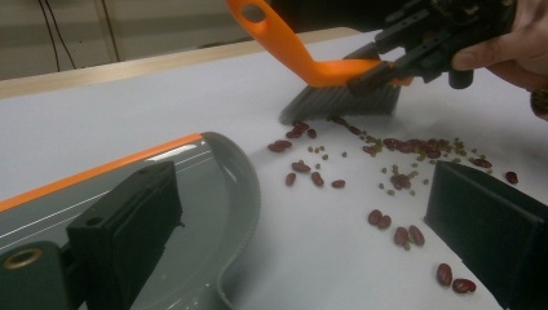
**Question:** distance camera point x=530, y=249
**Answer:** 6.1 centimeters.

**Question:** What's the range from the camera to point x=36, y=164?
**Answer:** 22.2 centimeters.

**Question:** Work out how far point x=494, y=141 is from the camera's viewpoint.
**Answer:** 31.9 centimeters.

**Question:** Under 12 centimeters from the camera, point x=347, y=93? True or false?
**Answer:** False.

